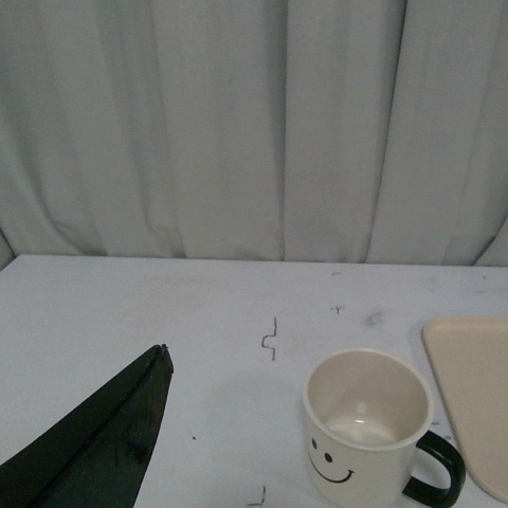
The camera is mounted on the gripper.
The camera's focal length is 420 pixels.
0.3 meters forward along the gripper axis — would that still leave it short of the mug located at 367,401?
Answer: nope
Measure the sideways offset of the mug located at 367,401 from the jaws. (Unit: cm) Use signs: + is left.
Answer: -5.6
